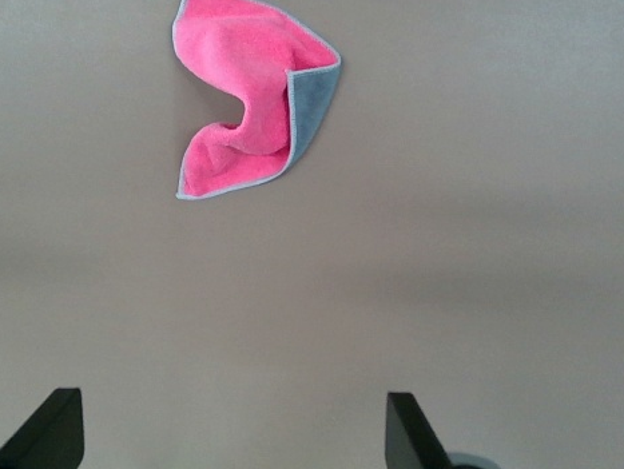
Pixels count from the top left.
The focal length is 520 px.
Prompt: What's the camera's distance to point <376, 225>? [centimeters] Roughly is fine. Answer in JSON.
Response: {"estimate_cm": 59}

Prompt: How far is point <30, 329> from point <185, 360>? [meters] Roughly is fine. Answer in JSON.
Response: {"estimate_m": 0.19}

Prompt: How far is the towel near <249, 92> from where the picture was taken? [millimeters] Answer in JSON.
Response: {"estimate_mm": 468}

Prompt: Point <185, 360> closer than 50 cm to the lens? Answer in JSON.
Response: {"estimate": false}

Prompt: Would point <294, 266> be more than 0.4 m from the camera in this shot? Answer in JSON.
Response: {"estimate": true}

